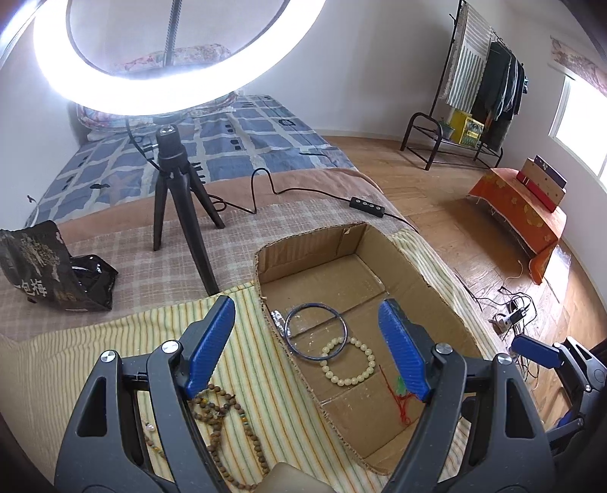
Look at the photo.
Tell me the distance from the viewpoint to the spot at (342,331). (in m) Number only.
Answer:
0.251
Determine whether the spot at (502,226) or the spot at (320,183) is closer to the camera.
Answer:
spot at (320,183)
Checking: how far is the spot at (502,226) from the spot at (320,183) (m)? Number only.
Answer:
1.504
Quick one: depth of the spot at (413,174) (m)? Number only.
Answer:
1.420
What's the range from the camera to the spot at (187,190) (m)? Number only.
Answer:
0.219
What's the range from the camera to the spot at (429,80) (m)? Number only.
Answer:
1.493
